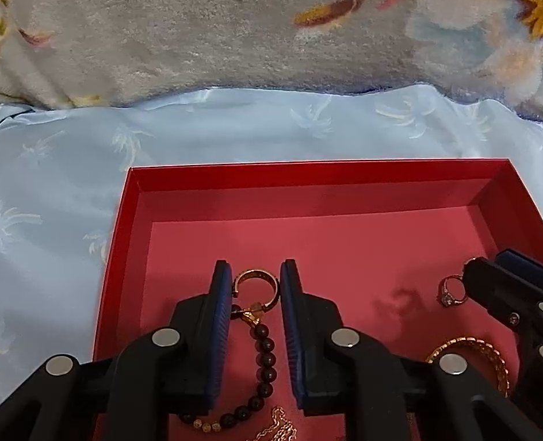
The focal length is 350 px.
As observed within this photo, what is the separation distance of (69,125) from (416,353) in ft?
1.072

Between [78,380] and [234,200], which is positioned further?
[234,200]

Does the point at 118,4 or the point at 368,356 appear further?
the point at 118,4

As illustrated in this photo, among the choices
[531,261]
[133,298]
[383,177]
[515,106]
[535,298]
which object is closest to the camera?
[535,298]

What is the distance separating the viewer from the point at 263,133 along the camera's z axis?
272mm

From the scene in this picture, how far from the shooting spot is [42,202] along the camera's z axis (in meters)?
0.221

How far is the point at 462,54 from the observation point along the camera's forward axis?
25.3cm

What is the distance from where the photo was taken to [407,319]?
188mm

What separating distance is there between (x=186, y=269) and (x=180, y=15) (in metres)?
0.193

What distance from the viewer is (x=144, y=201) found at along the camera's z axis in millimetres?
198

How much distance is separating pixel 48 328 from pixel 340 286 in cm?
17.3

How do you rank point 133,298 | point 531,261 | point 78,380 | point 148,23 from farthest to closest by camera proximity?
point 148,23 → point 133,298 → point 531,261 → point 78,380

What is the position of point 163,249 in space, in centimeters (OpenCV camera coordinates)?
(-6.5, 1.9, 20.6)

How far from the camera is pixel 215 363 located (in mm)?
80

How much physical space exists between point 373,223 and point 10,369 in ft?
0.800

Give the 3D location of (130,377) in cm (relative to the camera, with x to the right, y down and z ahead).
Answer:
(-2.9, 3.5, 6.6)

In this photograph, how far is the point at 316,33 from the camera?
250 millimetres

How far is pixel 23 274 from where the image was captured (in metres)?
0.187

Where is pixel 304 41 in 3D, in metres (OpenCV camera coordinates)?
(0.028, -0.143, 0.257)

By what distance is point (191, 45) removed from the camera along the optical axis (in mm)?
263

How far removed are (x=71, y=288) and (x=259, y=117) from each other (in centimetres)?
19.4

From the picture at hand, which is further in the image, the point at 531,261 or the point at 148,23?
the point at 148,23

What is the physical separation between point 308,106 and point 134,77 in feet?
0.527
